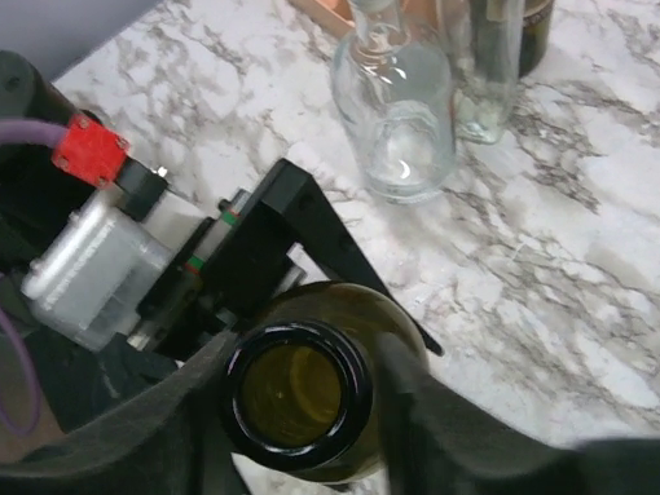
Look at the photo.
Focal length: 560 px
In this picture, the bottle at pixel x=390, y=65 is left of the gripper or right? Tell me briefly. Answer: Should be right.
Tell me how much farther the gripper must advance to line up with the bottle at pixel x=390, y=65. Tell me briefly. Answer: Roughly 27.3cm.
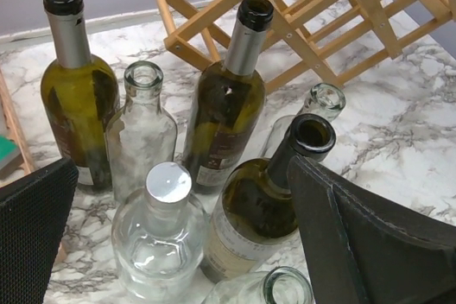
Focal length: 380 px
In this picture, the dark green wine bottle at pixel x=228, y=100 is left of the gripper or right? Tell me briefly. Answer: Should be right.
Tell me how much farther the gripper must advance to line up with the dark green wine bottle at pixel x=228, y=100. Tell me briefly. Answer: Roughly 16.3cm.
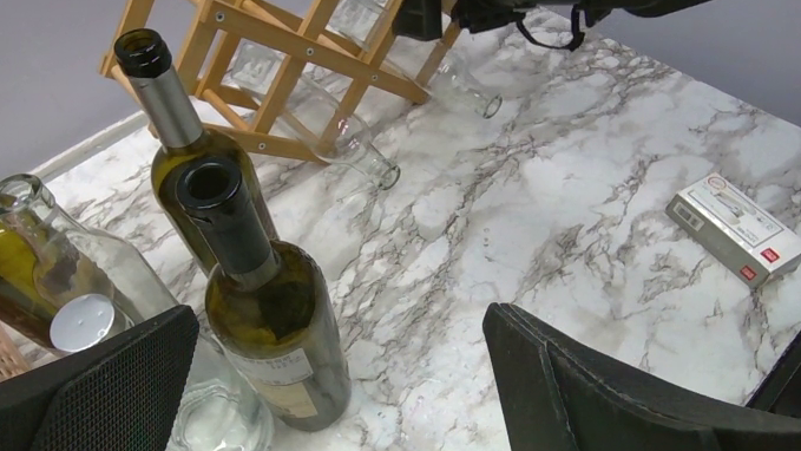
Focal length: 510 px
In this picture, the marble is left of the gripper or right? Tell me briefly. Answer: Should be right.
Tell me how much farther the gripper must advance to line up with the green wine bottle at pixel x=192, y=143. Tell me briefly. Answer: Roughly 18.8cm.
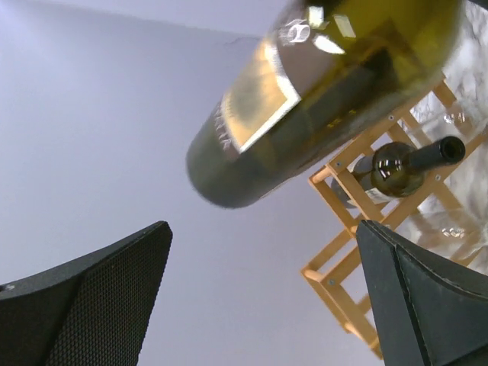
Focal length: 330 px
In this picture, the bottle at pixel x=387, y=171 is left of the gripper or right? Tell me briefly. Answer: Should be right.
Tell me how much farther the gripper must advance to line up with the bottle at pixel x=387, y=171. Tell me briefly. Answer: Roughly 20.0cm.
